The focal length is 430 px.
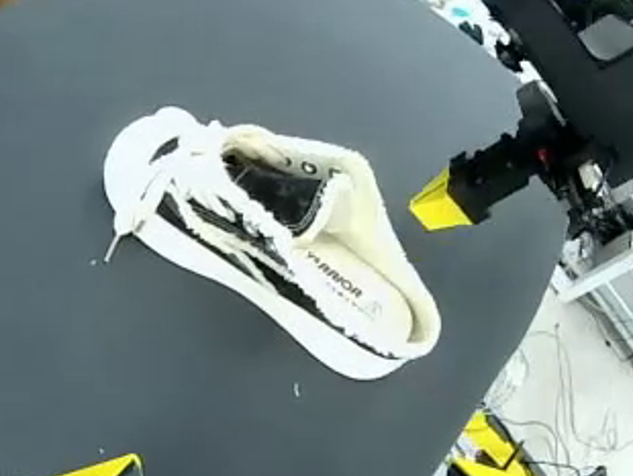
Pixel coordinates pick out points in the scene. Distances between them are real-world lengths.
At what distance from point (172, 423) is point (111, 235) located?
0.140m

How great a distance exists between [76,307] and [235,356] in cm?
11.4

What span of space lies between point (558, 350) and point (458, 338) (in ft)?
4.479

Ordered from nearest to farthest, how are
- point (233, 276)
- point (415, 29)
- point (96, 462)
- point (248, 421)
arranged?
1. point (96, 462)
2. point (248, 421)
3. point (233, 276)
4. point (415, 29)

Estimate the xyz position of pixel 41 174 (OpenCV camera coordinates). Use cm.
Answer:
(-21.5, -5.9, 29.3)

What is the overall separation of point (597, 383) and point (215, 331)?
1.724m

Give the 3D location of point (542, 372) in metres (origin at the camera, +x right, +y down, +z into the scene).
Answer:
(0.805, 0.443, 1.323)

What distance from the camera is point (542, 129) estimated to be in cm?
19.0

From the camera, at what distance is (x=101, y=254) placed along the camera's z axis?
277mm

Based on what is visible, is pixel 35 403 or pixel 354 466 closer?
pixel 35 403

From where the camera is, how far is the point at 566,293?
1495 millimetres

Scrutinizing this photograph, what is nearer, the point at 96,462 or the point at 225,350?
the point at 96,462

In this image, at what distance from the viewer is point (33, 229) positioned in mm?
269

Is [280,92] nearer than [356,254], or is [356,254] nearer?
[356,254]

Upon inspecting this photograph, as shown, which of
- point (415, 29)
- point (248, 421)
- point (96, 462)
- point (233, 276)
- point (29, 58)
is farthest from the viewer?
point (415, 29)

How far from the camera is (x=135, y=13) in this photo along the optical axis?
0.427 m

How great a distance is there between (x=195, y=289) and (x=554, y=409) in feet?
4.795

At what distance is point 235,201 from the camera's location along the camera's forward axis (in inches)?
8.83

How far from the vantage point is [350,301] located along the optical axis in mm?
287

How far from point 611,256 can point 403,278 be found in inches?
64.24

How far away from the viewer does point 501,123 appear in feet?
1.725

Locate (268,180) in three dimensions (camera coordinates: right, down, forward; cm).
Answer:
(-2.8, -3.4, 25.3)

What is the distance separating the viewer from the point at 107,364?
24.2cm
